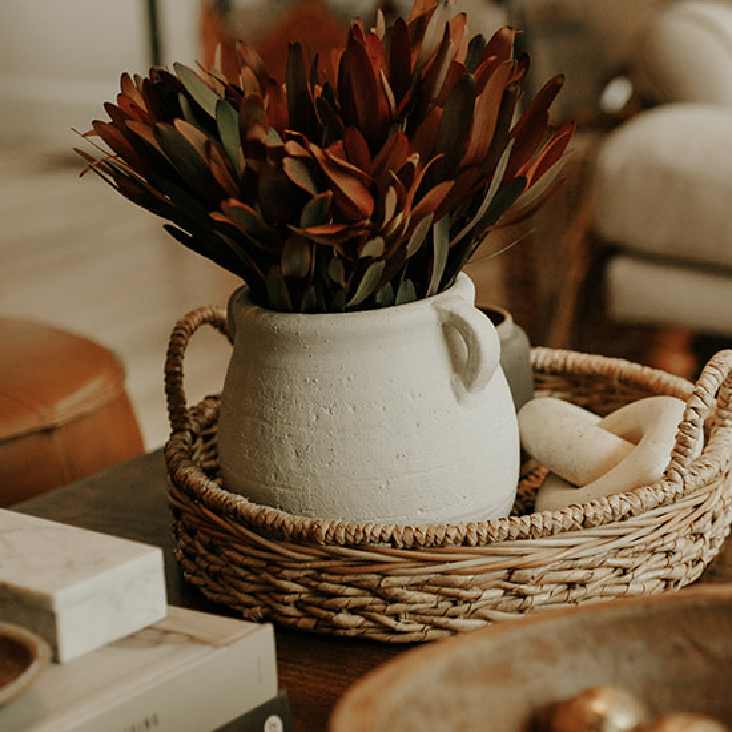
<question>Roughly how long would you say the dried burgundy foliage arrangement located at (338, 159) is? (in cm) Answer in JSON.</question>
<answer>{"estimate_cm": 29}</answer>
